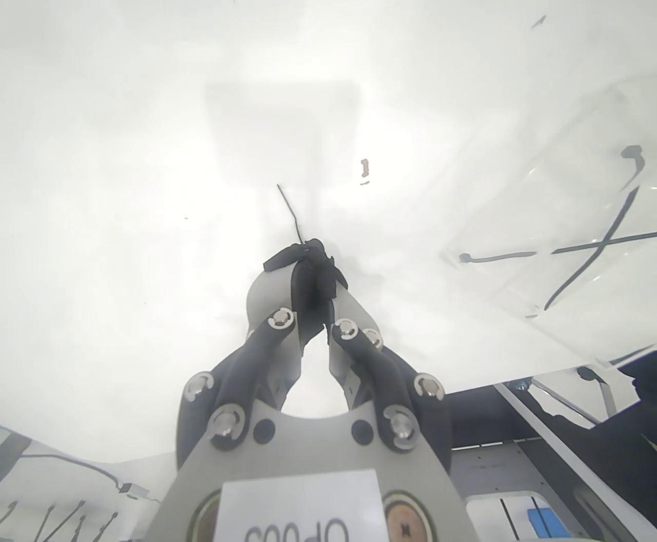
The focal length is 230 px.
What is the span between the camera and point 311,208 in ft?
0.400

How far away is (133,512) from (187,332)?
4.517 m

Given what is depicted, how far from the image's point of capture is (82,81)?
9.6cm

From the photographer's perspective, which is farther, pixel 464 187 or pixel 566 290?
pixel 566 290

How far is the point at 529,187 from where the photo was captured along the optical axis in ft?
0.372

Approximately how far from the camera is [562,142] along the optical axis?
0.103m

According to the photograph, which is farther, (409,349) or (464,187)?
(409,349)

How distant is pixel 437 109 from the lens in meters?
0.098

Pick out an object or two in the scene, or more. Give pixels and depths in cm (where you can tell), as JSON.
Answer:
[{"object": "clear shallow tray", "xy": [575, 287]}, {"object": "small black scrap", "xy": [365, 167], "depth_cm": 11.1}, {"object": "black zip tie", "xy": [289, 207]}]

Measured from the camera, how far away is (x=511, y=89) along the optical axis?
9.4 cm

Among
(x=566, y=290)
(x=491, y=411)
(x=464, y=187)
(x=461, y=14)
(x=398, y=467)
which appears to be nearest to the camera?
(x=398, y=467)

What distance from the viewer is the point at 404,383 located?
0.245ft

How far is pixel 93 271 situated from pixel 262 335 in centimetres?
14.3

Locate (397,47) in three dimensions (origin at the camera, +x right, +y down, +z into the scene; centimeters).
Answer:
(3.1, -8.5, 8.8)

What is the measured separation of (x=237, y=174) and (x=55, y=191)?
0.325ft

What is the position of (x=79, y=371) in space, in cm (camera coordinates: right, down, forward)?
(-21.1, 9.1, 20.5)

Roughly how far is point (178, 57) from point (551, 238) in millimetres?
200

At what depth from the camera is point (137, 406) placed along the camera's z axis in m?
0.233
